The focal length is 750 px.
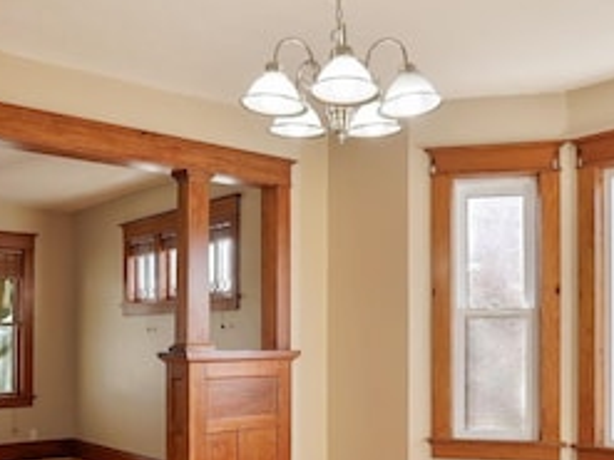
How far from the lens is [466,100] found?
468 centimetres

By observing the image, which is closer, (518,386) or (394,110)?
(394,110)

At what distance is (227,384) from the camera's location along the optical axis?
178 inches

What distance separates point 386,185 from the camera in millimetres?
4856

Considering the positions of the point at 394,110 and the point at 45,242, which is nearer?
the point at 394,110

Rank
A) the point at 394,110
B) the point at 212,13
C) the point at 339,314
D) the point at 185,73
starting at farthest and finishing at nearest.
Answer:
the point at 339,314 → the point at 185,73 → the point at 212,13 → the point at 394,110

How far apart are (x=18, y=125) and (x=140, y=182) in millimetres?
3114

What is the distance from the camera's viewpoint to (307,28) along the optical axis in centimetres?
364

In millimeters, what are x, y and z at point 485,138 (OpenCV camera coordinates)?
(1075, -527, 4622)

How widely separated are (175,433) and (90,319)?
4027mm

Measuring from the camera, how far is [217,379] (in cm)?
448

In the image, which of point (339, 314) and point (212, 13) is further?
point (339, 314)

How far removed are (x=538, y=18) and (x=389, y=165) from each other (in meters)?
1.52

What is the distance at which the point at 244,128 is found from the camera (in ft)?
16.0

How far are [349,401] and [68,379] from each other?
14.5ft

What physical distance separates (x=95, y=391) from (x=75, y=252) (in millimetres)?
1611

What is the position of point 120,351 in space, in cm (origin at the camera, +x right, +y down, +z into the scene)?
(-188, 125, 752)

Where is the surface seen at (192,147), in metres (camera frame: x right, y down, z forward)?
(-0.68, -0.46, 4.61)

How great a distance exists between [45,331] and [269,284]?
13.9 ft

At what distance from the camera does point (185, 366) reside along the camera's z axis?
4.38 m

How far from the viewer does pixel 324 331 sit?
5079mm

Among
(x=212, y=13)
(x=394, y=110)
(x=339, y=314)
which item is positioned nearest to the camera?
(x=394, y=110)

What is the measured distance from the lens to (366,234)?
4937mm
